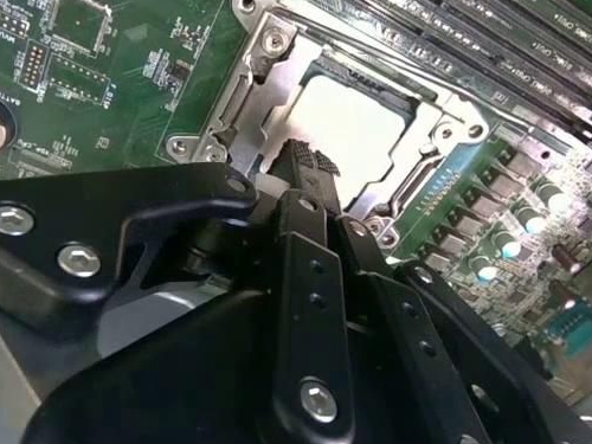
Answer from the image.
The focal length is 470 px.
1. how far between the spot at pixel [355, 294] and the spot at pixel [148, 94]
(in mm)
103 millimeters
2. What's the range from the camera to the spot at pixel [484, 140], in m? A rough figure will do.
0.18 meters
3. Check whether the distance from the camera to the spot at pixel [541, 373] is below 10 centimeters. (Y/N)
N
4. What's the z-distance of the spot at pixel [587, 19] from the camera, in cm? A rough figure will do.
15 centimeters
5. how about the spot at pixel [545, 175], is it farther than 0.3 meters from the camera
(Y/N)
N
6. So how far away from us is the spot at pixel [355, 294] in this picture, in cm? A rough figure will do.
10 centimeters
